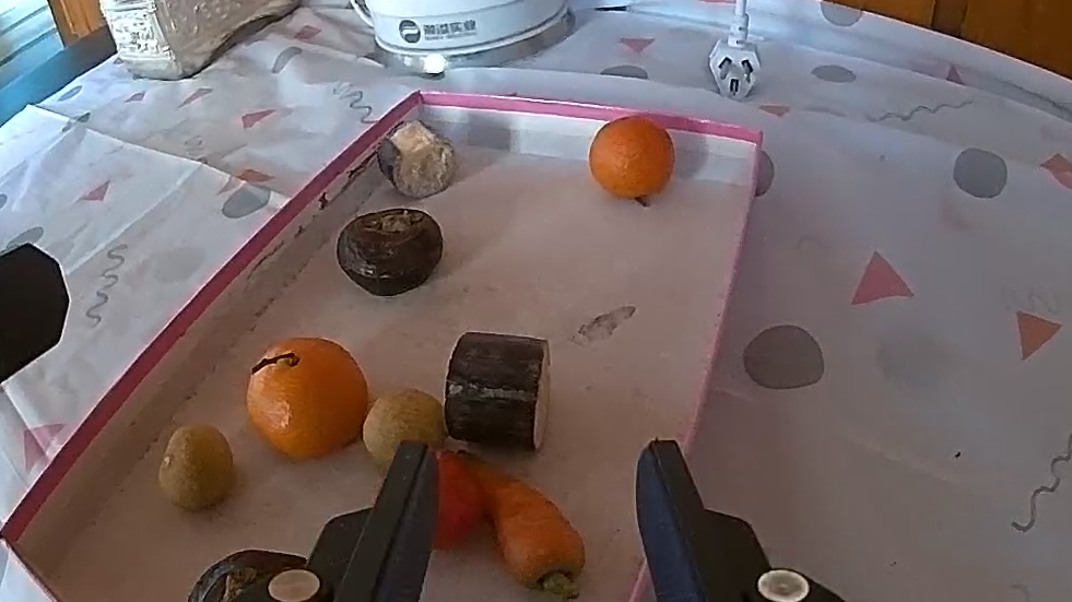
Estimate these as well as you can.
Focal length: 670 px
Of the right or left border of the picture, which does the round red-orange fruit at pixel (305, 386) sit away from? right
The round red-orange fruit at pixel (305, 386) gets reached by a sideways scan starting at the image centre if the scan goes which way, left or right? left
